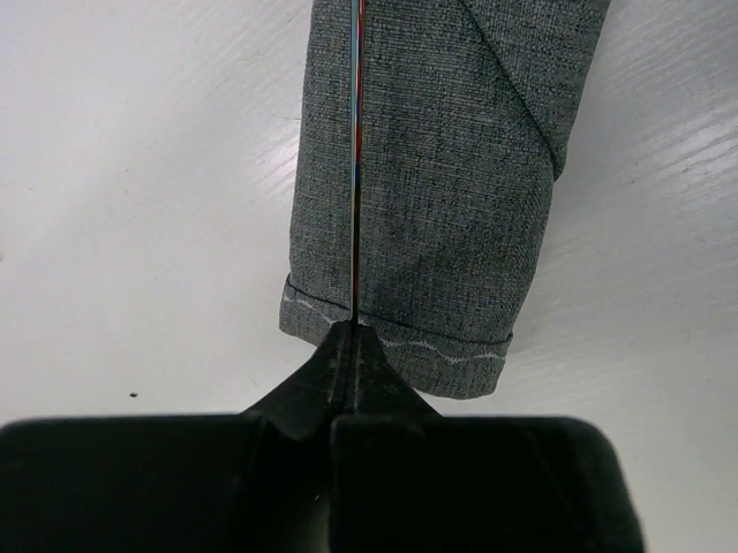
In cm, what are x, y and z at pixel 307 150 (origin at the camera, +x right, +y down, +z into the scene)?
(-2.4, -4.9, 16.6)

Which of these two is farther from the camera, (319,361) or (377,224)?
(377,224)

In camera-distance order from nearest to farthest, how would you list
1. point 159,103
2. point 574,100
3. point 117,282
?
point 574,100 → point 159,103 → point 117,282

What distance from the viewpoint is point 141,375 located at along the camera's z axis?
0.276 meters

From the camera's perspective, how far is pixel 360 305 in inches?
7.03

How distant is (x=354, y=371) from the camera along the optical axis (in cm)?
10.1

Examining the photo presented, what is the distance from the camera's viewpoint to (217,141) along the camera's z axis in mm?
186

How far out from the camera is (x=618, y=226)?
0.509 feet

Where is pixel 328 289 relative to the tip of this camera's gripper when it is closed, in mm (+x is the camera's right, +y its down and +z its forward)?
(-12, -14, 30)

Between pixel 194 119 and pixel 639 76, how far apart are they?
162mm

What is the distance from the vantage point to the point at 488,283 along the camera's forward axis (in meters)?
0.162

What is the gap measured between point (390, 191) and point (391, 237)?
0.017 metres

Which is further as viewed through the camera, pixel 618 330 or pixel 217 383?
pixel 217 383

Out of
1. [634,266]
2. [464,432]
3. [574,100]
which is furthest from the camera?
[634,266]

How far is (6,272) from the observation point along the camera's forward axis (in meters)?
0.268

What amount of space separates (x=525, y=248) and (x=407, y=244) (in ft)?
0.134

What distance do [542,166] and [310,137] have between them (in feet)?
0.265

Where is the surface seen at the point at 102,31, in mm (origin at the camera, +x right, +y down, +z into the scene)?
(-109, -101, 179)

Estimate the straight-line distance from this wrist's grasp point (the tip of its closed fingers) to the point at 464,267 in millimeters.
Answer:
46

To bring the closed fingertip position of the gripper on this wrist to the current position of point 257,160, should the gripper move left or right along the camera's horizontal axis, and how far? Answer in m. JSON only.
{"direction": "left", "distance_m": 0.041}

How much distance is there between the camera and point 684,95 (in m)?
0.133

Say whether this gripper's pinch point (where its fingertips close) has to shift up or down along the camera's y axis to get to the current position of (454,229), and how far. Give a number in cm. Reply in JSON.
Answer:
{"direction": "up", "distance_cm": 3.5}

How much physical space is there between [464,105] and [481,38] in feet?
0.062

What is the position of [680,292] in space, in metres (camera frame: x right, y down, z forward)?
(0.110, 0.003, 0.159)

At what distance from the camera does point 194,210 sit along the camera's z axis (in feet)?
0.677

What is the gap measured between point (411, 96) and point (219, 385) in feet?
0.631

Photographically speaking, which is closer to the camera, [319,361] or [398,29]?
[319,361]
